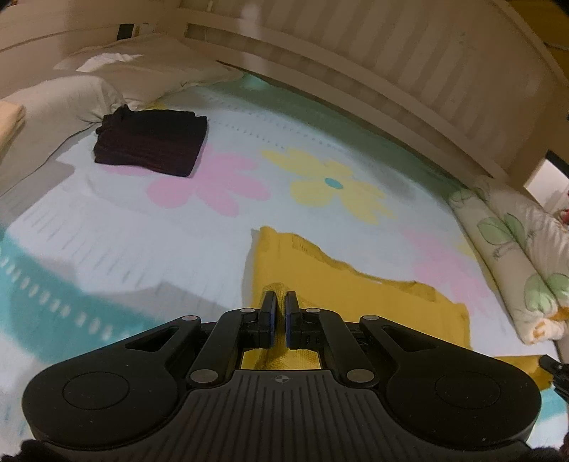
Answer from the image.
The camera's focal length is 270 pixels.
**Question:** Estimate how far from the lens the spot at pixel (439, 42) is. Answer in centimeters. Number only.
**Answer:** 73.0

**Question:** Please give distance of the spot at pixel (439, 42) from the spot at pixel (320, 50). Answer in centimeters. Number only.
**Answer:** 53.0

**Question:** whether the spot at pixel (225, 214) is farther from the viewer than the spot at pixel (367, 48)
**Answer:** no

